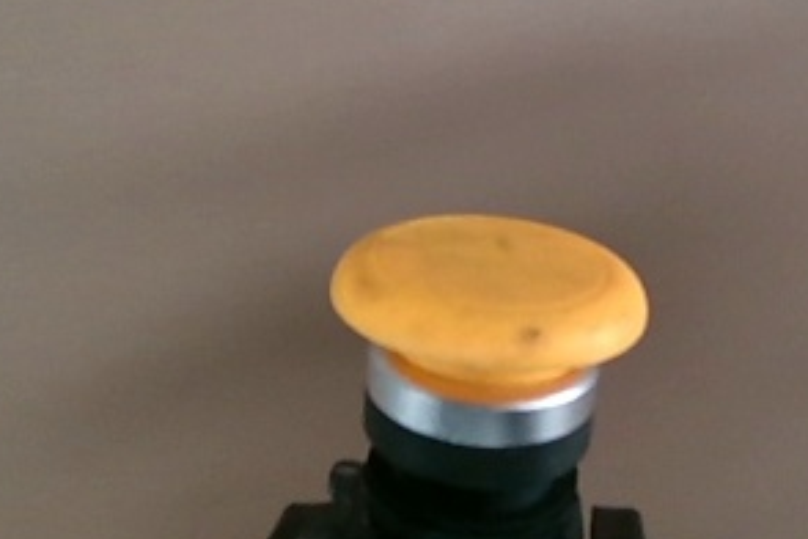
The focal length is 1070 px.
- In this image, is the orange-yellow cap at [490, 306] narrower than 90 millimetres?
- Yes.
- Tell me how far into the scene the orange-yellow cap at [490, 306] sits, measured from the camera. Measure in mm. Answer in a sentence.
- Looking through the camera, the orange-yellow cap at [490, 306] is about 131 millimetres away.
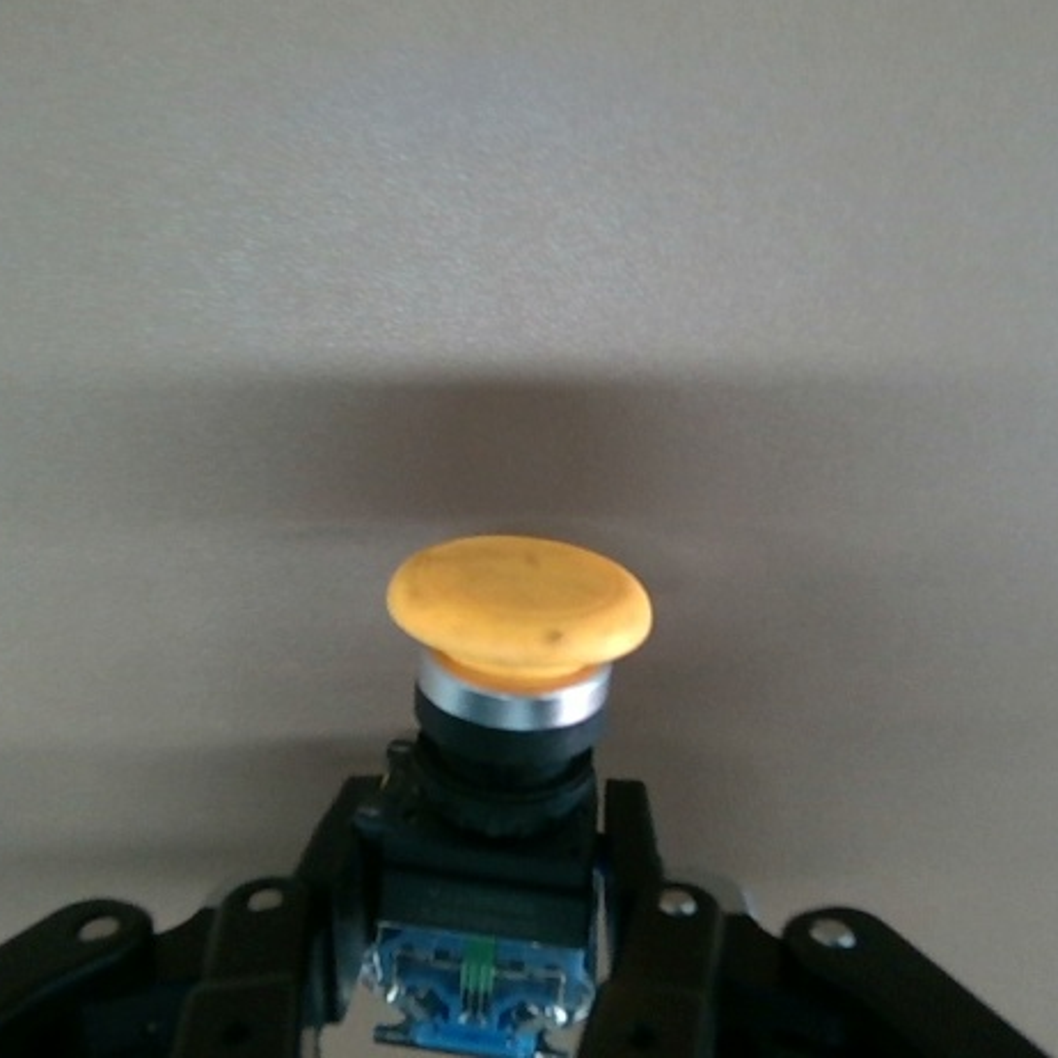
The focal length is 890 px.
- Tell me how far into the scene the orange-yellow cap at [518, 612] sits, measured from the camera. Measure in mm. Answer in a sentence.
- Looking through the camera, the orange-yellow cap at [518, 612] is about 128 millimetres away.
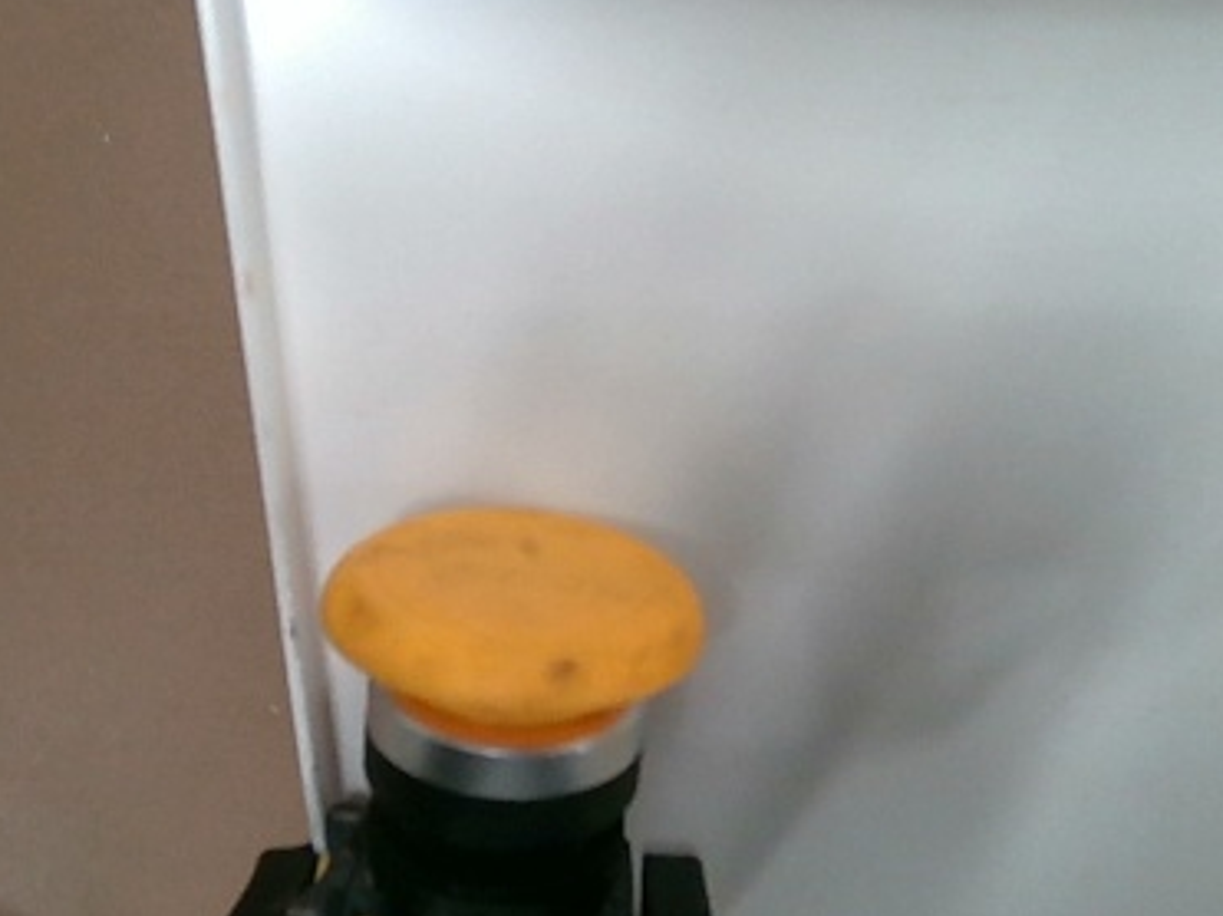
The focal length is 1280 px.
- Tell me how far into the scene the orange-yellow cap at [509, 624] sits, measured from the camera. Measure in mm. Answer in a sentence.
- Looking through the camera, the orange-yellow cap at [509, 624] is about 132 millimetres away.
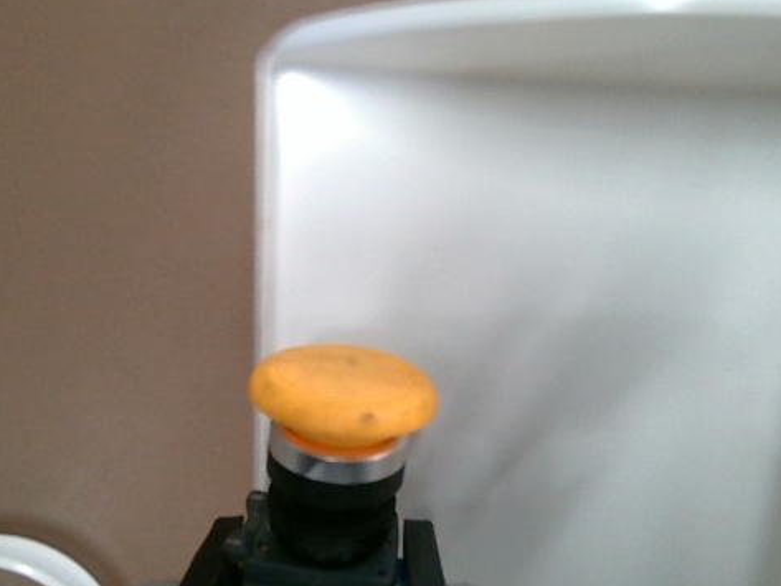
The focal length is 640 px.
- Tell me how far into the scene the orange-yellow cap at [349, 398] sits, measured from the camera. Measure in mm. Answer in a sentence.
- Looking through the camera, the orange-yellow cap at [349, 398] is about 130 millimetres away.
